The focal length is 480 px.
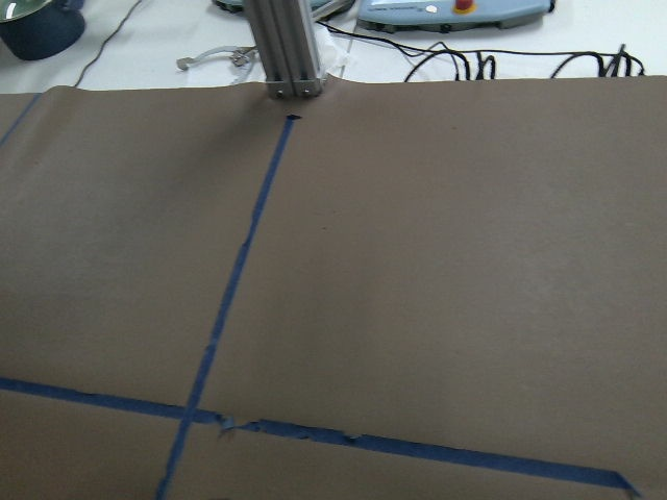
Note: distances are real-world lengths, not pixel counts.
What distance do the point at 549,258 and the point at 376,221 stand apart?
6.03 inches

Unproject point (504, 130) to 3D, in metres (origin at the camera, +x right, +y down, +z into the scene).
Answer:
(0.173, -0.120, 0.491)

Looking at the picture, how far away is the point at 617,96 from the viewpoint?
1.610 ft

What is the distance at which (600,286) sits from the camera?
0.380 m

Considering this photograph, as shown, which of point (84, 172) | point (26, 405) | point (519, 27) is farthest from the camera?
point (519, 27)

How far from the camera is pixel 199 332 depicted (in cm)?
42.1

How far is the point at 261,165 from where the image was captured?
0.526 m

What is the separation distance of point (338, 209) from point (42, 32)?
2.662 ft

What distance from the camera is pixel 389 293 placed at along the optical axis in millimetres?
410

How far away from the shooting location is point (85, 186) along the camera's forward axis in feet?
1.827

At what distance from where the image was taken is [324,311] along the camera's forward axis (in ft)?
1.347

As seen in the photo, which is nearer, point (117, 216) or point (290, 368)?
point (290, 368)

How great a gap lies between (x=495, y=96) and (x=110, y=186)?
44.0 centimetres

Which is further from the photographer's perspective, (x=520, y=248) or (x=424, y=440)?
(x=520, y=248)

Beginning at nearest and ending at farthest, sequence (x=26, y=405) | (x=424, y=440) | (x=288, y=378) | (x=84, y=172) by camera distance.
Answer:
(x=424, y=440) < (x=288, y=378) < (x=26, y=405) < (x=84, y=172)

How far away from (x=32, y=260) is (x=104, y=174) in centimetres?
12.5

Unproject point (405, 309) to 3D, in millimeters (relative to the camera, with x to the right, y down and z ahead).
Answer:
(59, 51, 399)

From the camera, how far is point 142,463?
366mm

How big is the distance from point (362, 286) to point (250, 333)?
0.104 m

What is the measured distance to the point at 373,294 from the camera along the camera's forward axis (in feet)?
1.352

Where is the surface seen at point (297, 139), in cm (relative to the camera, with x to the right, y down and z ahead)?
(-4.2, -12.2, 53.9)

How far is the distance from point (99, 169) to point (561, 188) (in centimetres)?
50.4

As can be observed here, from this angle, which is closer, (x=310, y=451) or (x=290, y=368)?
(x=310, y=451)
